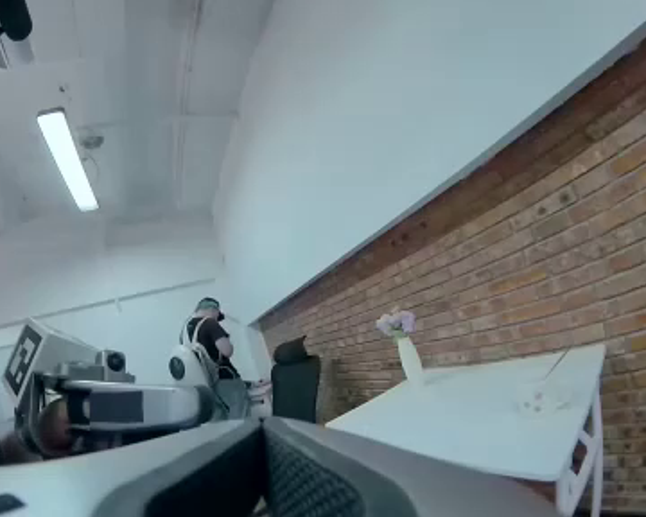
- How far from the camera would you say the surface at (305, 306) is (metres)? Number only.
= 2.20
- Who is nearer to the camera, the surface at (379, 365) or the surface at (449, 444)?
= surface at (449, 444)
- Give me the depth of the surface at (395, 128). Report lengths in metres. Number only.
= 1.06
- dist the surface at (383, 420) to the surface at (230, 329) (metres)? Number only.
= 2.64
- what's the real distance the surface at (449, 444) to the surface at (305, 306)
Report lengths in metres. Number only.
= 1.69
